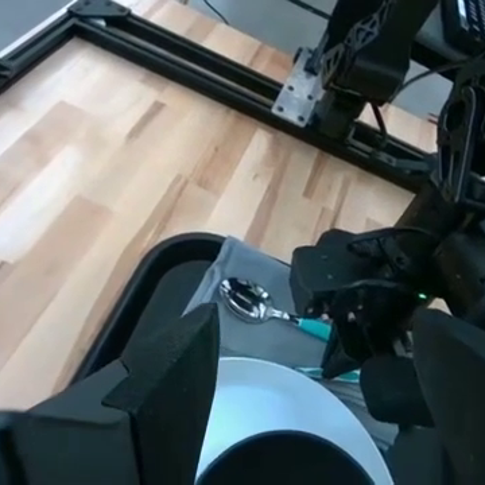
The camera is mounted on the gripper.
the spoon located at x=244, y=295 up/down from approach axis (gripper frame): 135 mm down.
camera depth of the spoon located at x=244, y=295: 424 mm.
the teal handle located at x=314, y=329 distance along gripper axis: 283 mm.
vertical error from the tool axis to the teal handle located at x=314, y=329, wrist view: 170 mm down.
